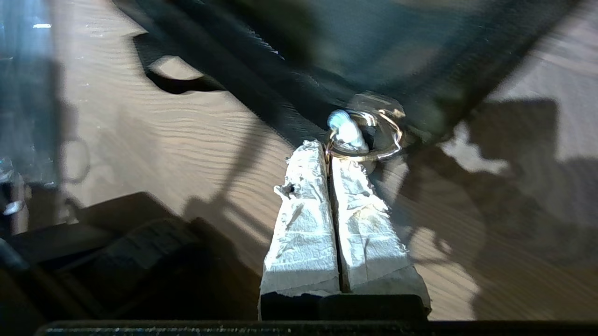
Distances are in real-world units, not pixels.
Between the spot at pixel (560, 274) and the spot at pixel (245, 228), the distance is 12.5 inches.
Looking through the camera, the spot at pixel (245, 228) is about 15.1 inches away.
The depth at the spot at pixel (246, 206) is 14.8 inches.
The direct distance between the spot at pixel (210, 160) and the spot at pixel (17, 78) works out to 15.1 inches.
